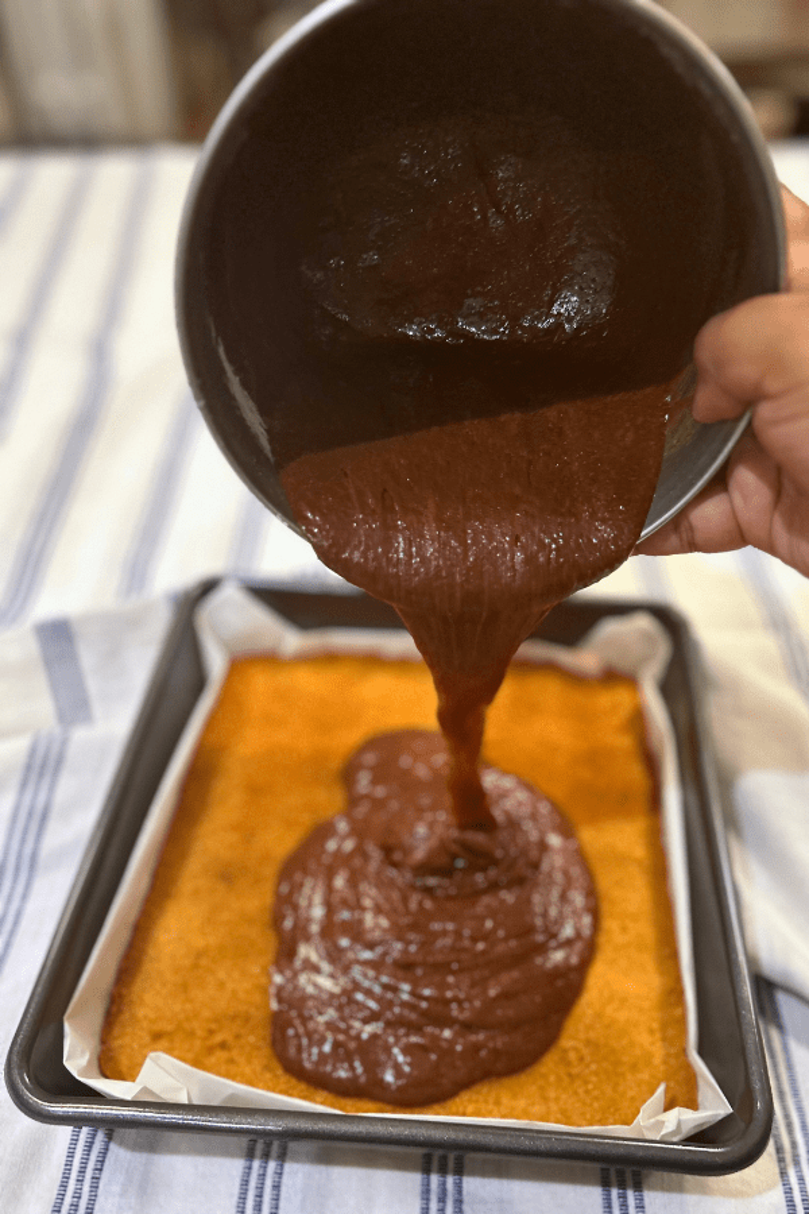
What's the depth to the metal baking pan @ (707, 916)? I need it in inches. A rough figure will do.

19

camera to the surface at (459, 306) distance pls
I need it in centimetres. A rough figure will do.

41

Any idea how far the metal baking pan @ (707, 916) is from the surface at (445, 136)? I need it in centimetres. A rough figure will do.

26

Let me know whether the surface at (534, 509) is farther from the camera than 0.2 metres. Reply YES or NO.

YES.

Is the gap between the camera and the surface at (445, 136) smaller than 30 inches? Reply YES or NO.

YES.

